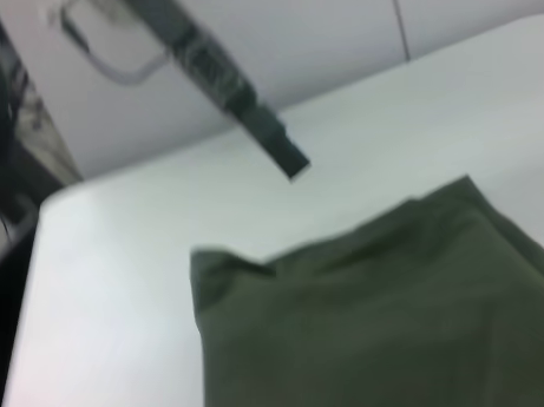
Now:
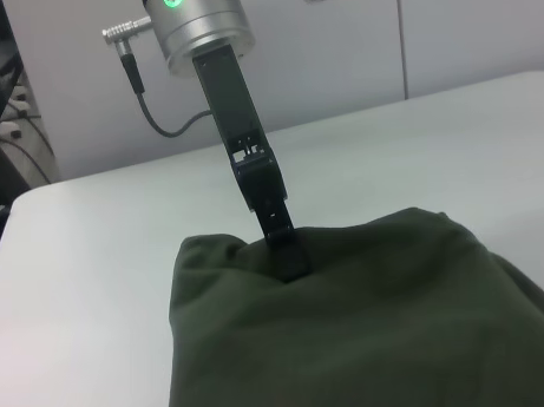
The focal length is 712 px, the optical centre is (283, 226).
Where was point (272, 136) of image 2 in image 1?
[278, 116]
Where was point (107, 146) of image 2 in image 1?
[122, 146]
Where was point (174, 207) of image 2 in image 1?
[191, 201]
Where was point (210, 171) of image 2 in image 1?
[223, 158]
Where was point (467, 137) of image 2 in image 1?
[468, 97]
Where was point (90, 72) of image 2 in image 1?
[96, 77]
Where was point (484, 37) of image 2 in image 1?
out of view
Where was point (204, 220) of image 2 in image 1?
[221, 211]
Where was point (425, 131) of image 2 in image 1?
[427, 95]
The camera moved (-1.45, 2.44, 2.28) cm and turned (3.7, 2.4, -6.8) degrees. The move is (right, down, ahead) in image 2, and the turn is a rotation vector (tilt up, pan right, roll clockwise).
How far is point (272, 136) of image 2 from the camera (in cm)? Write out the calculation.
Same point in image 1: (278, 116)
Lens distortion: small
Without the rotation = (278, 116) rotated by (-3.7, -2.4, 6.8) degrees = (259, 161)
Shift in y = 161 - 136 = 25 px
Pixels from centre = 161 - 226 = -65 px
Depth = (focal length * move down - pixels from centre * move ahead) / shift = (712 * 2.44 - (-65) * 2.28) / 25 = (1737.28 - (-148.2)) / 25 = 1885.48 / 25 = 75.4 cm
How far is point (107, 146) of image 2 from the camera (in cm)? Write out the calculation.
Same point in image 1: (122, 146)
Lens distortion: small
Without the rotation = (122, 146) rotated by (-3.7, -2.4, 6.8) degrees = (99, 171)
Shift in y = 171 - 146 = 25 px
Pixels from centre = 171 - 226 = -55 px
Depth = (focal length * move down - pixels from centre * move ahead) / shift = (712 * 2.44 - (-55) * 2.28) / 25 = (1737.28 - (-125.4)) / 25 = 1862.68 / 25 = 74.5 cm
